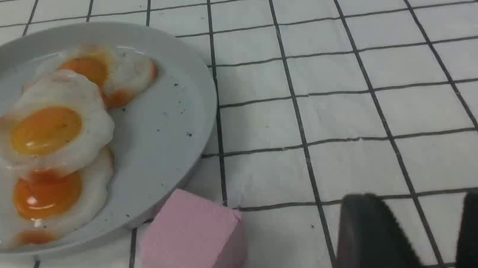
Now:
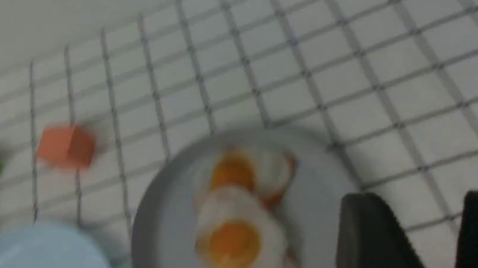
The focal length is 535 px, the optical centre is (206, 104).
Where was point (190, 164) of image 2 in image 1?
[40, 57]
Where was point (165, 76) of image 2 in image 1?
out of view
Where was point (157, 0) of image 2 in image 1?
out of view
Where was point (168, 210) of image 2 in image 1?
out of view
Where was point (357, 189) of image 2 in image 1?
[217, 105]
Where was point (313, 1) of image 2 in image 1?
out of view
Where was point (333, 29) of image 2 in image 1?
out of view
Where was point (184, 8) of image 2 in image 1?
out of view
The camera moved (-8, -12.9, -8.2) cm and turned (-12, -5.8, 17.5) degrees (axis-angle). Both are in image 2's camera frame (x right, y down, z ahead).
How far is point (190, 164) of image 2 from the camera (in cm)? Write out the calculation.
Same point in image 1: (40, 57)
Lens distortion: small
With the camera's turn undone = (40, 57) rotated by (12, 5.8, -17.5) degrees = (70, -10)
Parallax in y = -10 - 164 = -174 px
Pixels from centre = -10 - 104 = -114 px
Depth = (focal length × move down - pixels from centre × move ahead) / parallax = (535 × (-12.9) - (-114) × (-8.2)) / (-174) = (-6901.5 - 934.8) / (-174) = -7836.3 / (-174) = 45.0 cm
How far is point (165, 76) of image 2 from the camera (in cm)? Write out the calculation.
Same point in image 1: out of view, so can't triangulate
Depth by eye ≈ 51.0 cm
